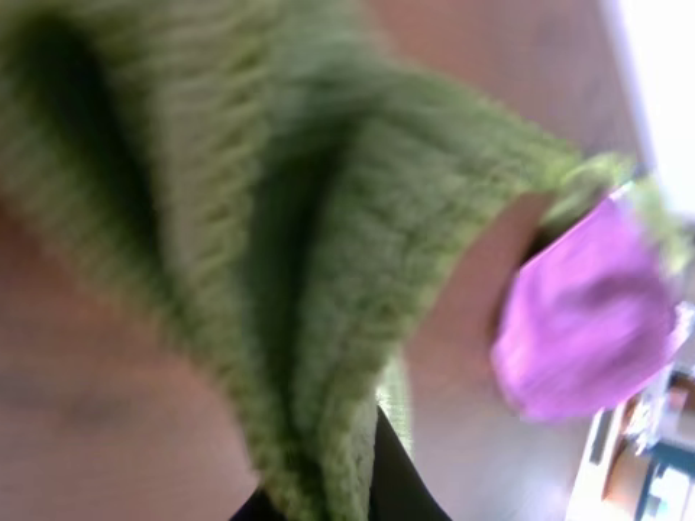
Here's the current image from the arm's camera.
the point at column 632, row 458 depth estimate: 119 cm.
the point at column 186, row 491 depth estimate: 17 cm.
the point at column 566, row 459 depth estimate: 76 cm.
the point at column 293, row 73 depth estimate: 15 cm.
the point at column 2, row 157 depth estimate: 10 cm.
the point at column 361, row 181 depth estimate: 14 cm.
